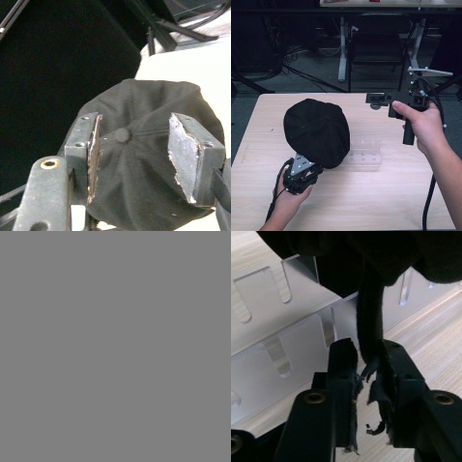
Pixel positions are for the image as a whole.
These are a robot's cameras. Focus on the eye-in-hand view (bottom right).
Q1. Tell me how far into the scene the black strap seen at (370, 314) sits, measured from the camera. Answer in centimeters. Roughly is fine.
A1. Approx. 9 cm.

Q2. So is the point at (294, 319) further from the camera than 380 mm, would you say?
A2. Nope.

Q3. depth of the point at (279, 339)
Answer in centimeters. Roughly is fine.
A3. Approx. 14 cm.

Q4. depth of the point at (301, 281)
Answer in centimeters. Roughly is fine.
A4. Approx. 21 cm.

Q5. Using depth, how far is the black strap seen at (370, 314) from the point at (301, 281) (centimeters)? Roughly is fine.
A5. Approx. 13 cm.

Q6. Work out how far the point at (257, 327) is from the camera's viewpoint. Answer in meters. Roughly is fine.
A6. Approx. 0.21 m.

